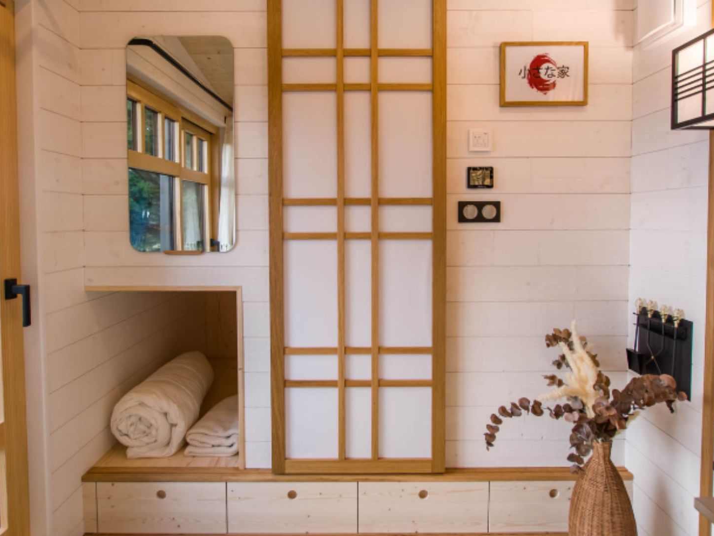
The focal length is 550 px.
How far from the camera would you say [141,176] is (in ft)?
7.10

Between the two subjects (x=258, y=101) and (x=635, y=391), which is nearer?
(x=635, y=391)

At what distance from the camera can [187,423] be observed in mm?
2406

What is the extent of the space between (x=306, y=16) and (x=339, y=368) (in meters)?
1.37

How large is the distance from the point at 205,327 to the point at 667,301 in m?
2.63

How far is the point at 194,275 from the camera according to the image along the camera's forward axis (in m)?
2.18

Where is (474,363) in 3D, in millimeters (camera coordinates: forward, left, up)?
(2238, -481, -389)

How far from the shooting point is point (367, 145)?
213cm

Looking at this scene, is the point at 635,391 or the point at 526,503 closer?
the point at 635,391

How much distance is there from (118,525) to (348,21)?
7.16ft

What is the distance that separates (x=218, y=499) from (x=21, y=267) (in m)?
1.15

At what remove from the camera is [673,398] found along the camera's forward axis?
1726 millimetres

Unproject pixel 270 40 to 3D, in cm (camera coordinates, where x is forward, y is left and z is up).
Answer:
(209, 33, 87)

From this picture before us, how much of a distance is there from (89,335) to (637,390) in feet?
6.63

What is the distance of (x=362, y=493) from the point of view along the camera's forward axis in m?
2.19

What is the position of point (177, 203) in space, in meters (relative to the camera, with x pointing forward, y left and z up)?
(2.17, 0.71, 0.25)

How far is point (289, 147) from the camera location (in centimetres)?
213

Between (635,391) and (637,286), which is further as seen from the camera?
(637,286)

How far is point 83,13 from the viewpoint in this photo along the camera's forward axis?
2.12 meters

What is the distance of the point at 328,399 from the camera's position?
2.19 metres

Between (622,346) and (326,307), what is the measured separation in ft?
3.99
